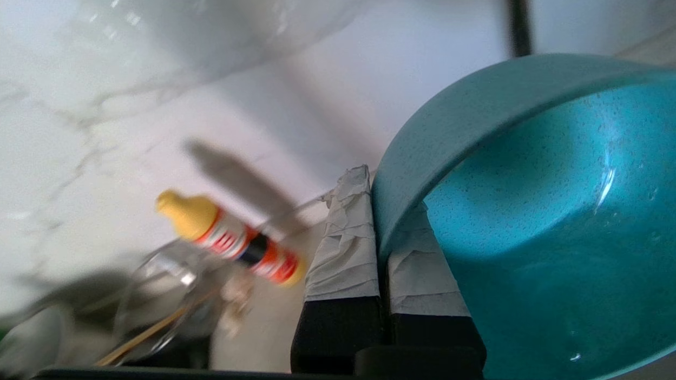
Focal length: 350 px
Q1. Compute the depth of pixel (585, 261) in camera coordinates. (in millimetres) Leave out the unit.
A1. 165

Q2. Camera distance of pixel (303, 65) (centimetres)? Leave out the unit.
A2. 36.4

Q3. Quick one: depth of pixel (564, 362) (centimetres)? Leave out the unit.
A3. 15.6

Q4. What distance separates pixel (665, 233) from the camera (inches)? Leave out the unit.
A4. 5.8

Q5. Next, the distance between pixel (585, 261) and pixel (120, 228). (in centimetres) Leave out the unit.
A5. 57.6

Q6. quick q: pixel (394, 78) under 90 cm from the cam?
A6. Yes

